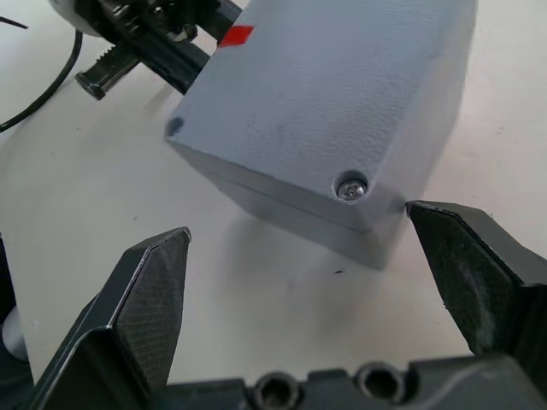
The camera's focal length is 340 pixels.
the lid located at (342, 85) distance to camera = 8.7cm
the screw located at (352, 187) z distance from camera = 7.4cm
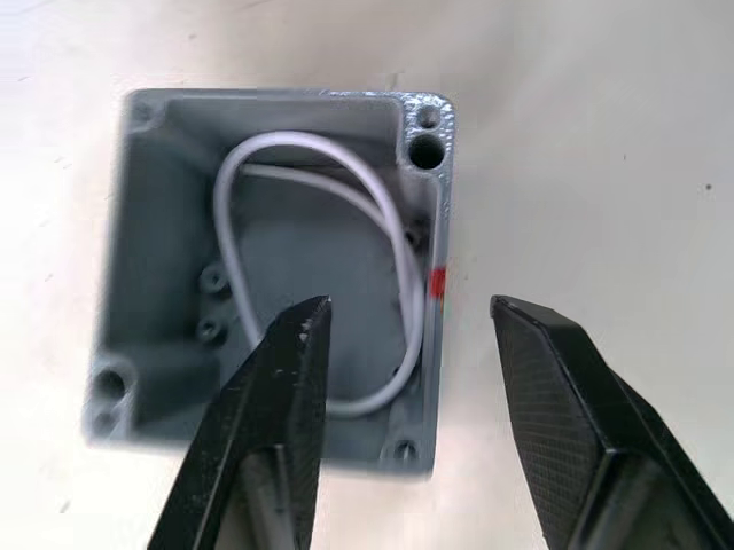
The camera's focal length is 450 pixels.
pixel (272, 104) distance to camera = 9.6cm
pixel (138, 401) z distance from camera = 9.9cm
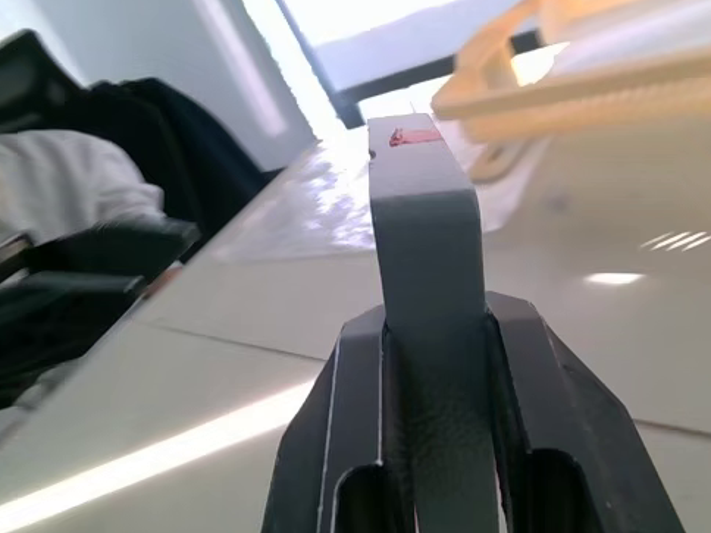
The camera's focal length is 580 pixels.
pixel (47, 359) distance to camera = 19.1cm
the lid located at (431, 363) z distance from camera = 8.5cm
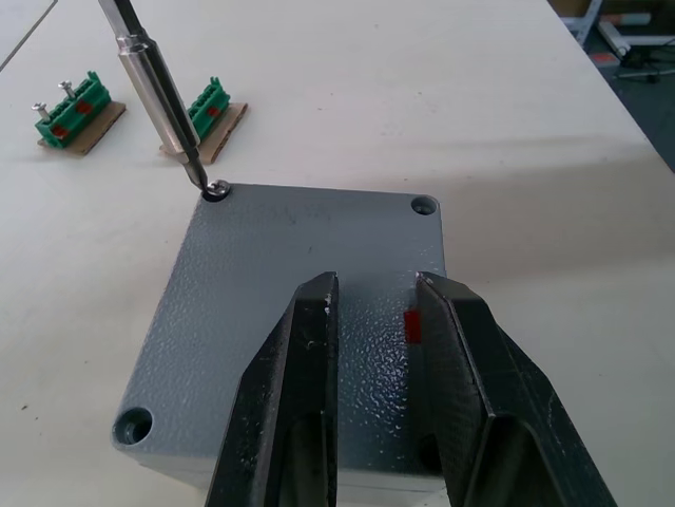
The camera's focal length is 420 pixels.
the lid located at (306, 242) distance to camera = 11.4cm
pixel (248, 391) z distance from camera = 6.6cm
